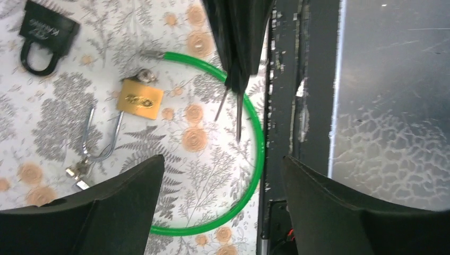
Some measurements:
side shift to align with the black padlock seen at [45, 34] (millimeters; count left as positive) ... +226
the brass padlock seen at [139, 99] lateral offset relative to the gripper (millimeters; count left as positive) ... +121
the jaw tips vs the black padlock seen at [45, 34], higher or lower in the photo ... lower
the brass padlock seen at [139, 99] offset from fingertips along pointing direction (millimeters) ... 160
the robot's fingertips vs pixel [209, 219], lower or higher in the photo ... higher
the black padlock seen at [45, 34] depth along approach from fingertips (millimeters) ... 192
